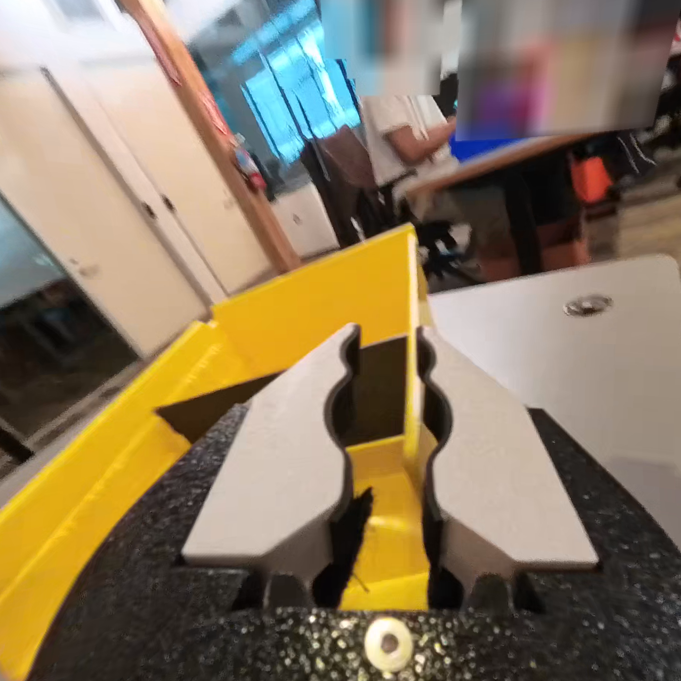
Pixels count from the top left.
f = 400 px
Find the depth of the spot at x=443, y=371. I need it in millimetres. 105 mm
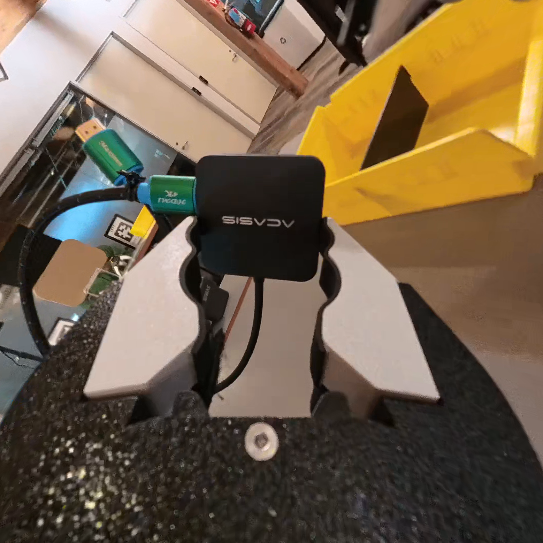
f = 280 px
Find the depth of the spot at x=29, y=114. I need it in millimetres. 2984 mm
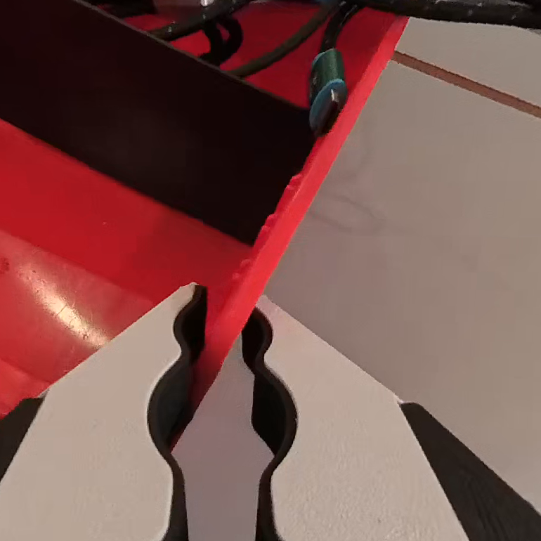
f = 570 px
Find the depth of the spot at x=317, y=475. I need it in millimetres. 79 mm
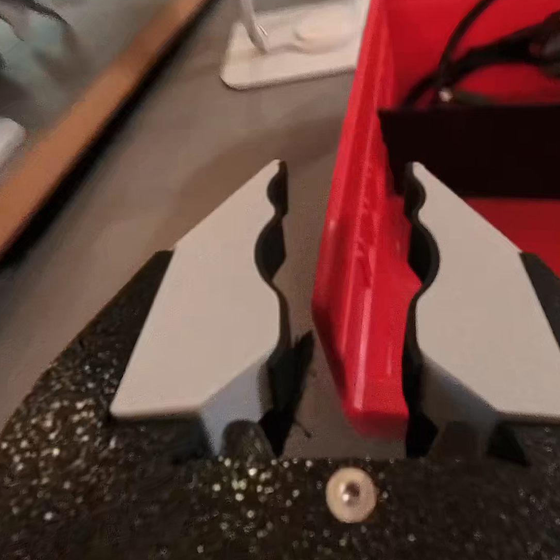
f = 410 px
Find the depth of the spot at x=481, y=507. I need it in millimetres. 51 mm
